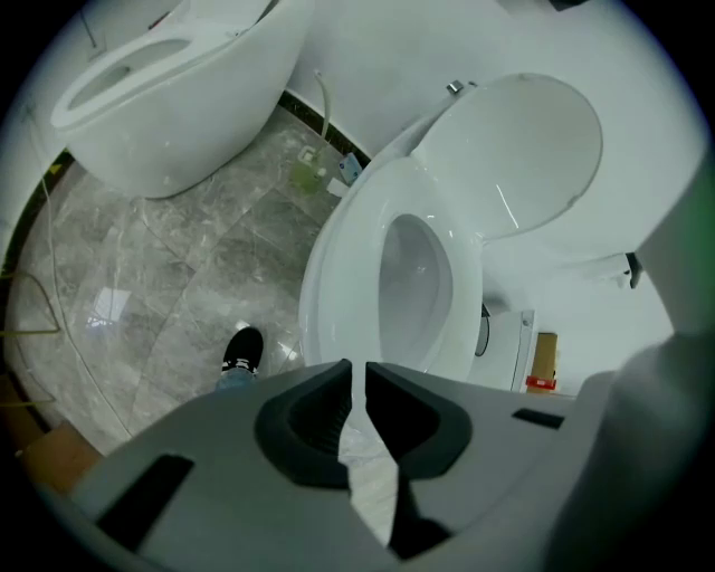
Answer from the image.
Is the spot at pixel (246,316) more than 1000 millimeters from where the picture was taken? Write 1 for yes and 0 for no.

0

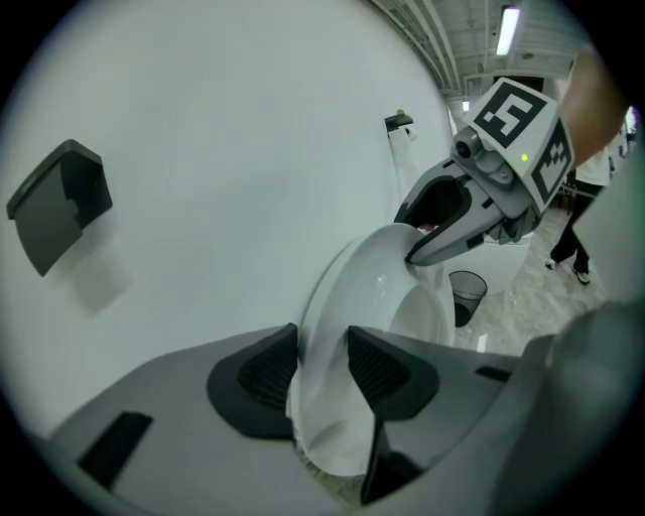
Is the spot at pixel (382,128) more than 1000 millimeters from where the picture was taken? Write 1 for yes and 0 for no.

0

